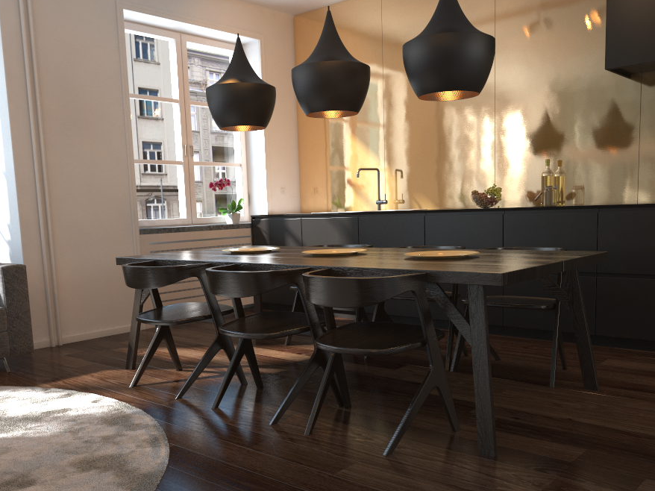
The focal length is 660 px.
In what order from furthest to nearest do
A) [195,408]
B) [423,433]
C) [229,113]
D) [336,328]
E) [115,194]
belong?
1. [115,194]
2. [229,113]
3. [195,408]
4. [336,328]
5. [423,433]

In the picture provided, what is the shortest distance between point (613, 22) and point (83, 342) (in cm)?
420

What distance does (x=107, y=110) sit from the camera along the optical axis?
5.11m

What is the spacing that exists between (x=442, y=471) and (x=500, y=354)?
1.91 m

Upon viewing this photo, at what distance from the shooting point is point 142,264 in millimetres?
3611

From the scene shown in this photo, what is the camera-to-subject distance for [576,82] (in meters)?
4.87

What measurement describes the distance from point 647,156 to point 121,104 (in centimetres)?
385

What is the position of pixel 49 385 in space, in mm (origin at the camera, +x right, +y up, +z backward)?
(-1551, -779, -3617)

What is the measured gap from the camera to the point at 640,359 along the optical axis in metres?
3.78

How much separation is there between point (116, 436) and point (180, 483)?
0.62 m

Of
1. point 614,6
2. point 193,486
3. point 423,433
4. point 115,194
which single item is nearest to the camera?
point 193,486

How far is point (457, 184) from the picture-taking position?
18.2 feet

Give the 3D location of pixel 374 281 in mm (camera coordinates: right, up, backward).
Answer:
(169, -132, -2394)

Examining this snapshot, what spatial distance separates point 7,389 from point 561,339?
298cm

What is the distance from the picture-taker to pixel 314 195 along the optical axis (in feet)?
21.6

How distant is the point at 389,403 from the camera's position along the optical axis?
3079 millimetres

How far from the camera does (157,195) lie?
51856 mm

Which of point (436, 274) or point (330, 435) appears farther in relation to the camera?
point (330, 435)

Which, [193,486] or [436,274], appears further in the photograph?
[436,274]

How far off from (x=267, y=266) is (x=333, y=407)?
731mm

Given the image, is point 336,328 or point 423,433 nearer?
point 423,433

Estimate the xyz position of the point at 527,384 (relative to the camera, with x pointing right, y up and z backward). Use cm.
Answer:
(102, -71, -333)

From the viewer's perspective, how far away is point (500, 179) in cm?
529
